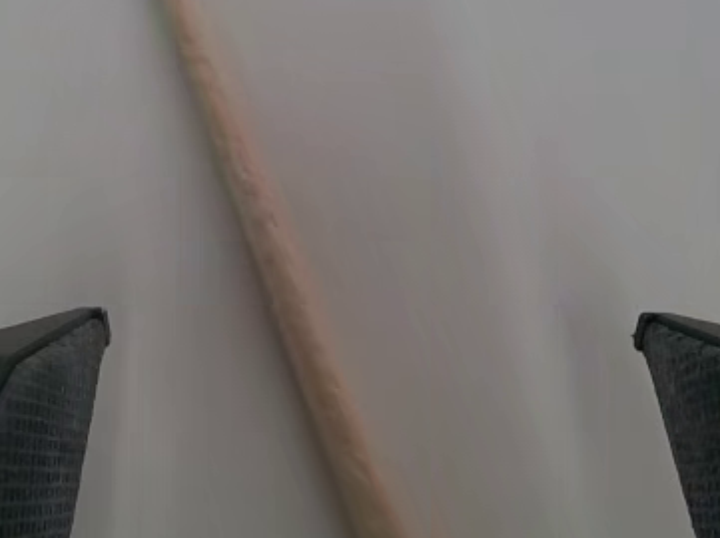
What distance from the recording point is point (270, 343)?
120 mm

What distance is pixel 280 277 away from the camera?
124 mm

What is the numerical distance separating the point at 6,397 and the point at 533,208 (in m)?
0.103

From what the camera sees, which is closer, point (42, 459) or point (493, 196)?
point (42, 459)

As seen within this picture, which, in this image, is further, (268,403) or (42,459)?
(268,403)

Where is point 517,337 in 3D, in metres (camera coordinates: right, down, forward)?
(0.026, 0.012, 0.134)

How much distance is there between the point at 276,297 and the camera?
123 millimetres

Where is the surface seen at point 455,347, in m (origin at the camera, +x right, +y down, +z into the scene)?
(0.015, 0.013, 0.129)

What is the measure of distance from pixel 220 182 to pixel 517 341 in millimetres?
56

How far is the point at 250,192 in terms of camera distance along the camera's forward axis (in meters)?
0.128

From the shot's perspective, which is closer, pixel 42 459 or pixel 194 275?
pixel 42 459

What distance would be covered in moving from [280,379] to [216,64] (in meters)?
0.057

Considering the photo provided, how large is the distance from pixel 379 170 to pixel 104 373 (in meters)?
0.058

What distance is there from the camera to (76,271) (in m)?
0.117

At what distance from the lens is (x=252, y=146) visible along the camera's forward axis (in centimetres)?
13.2

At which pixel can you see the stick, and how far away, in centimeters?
(300, 321), 12.2 centimeters

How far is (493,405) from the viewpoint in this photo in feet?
0.415

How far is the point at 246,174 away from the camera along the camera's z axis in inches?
5.08
